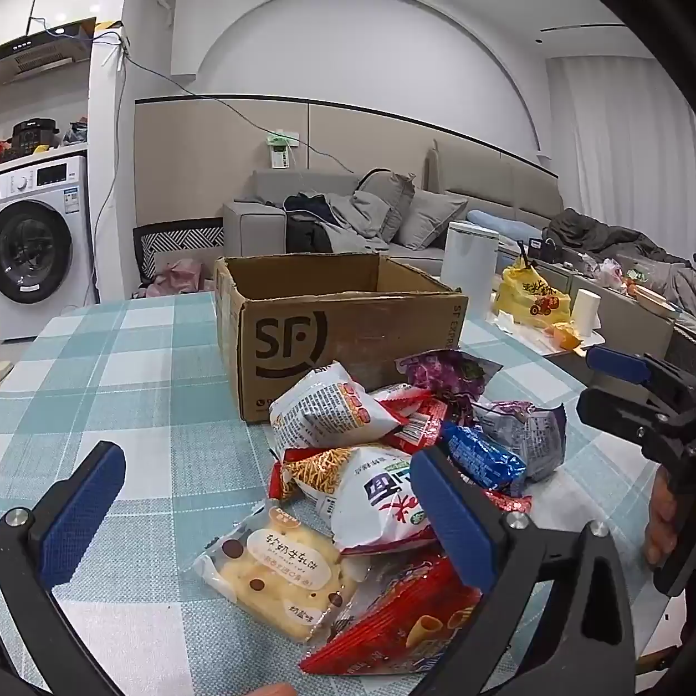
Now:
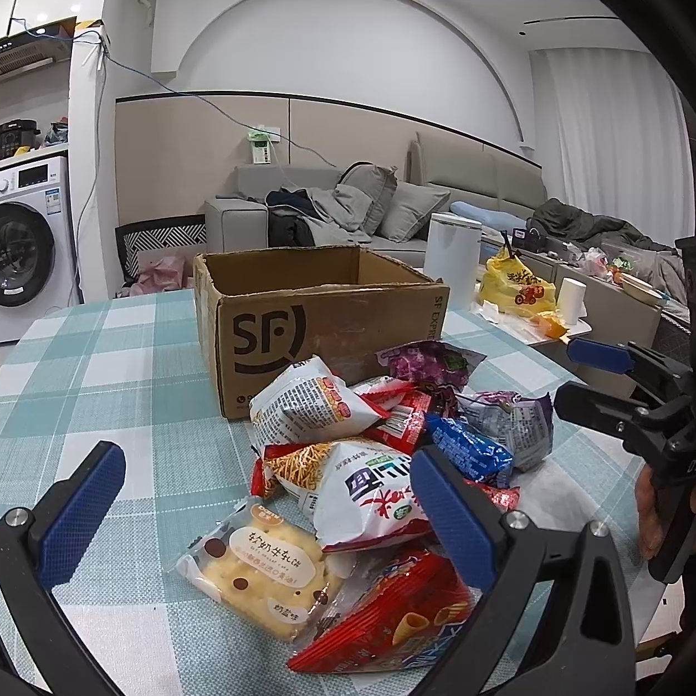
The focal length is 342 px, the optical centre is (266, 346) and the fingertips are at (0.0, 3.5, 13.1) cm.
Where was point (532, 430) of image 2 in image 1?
[546, 440]
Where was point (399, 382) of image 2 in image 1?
[417, 389]
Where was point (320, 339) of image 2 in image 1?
[340, 346]
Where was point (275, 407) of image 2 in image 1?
[295, 411]
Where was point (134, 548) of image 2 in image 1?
[150, 546]
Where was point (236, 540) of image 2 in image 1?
[253, 541]
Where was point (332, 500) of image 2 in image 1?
[351, 504]
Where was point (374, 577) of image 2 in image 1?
[388, 581]
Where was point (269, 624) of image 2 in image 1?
[284, 625]
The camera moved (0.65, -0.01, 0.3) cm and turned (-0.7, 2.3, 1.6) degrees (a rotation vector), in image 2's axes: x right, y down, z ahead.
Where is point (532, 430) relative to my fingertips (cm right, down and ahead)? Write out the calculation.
In image 1: (546, 440)
Lens distortion: too large to triangulate
Estimated depth ≈ 21.8 cm
Right of the camera ≈ 22.6 cm
Down from the camera ≈ 7.1 cm
From the fingertips = (right, down, depth) - fingertips = (22.6, 7.1, 21.8) - (0.0, 3.5, 13.1) = (22.6, 3.6, 8.7) cm
Between the fingers? no
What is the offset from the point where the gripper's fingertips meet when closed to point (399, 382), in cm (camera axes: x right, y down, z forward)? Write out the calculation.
In image 1: (417, 389)
Lens distortion: small
Without the rotation = (417, 389) rotated by (0.7, -2.3, -1.6) degrees = (402, 380)
Parallax in x = 402 - 399 = 3 px, too small to triangulate
Estimated depth ≈ 29.3 cm
Right of the camera ≈ 12.1 cm
Down from the camera ≈ 3.2 cm
From the fingertips = (right, down, depth) - fingertips = (12.1, 3.2, 29.3) - (0.0, 3.5, 13.1) = (12.1, -0.3, 16.2) cm
Between the fingers? no
